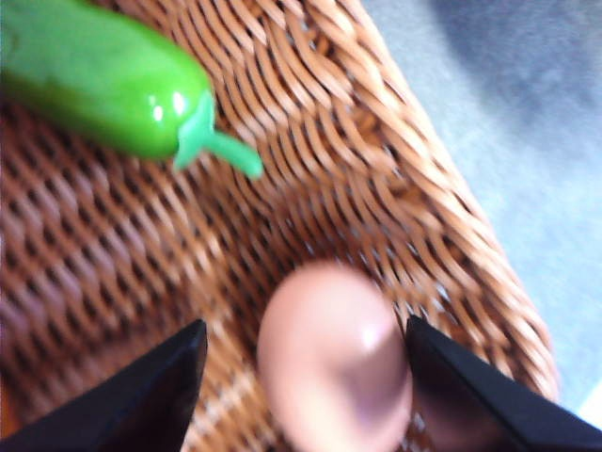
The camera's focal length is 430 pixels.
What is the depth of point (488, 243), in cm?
11.6
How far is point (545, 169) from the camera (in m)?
0.211
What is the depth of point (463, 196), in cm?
11.2
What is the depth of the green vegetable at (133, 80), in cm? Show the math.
True size ≈ 3.0 cm
Edges: (106, 144), (155, 32)
Apparent size = sqrt((155 - 106)^2 + (144 - 32)^2) = 122 px
Distance = focal length * true size / apparent size = 430 * 3.0 / 122 = 10.6 cm
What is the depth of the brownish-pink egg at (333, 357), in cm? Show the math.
True size ≈ 4.1 cm
Edges: (258, 357), (404, 357)
Apparent size = 404 - 258 = 146 px
Distance = focal length * true size / apparent size = 430 * 4.1 / 146 = 12.1 cm
